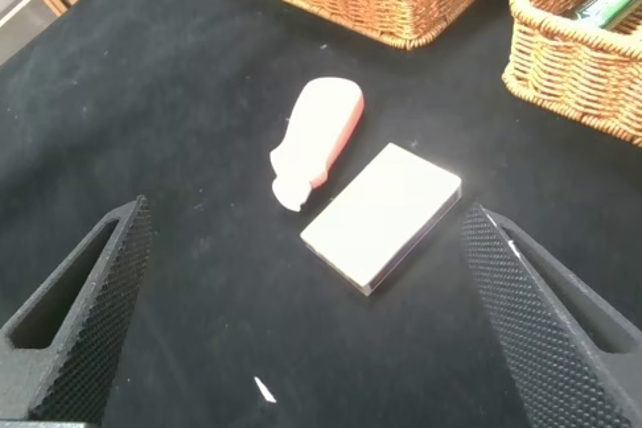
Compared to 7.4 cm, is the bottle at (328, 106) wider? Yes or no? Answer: no
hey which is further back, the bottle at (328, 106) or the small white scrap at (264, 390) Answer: bottle
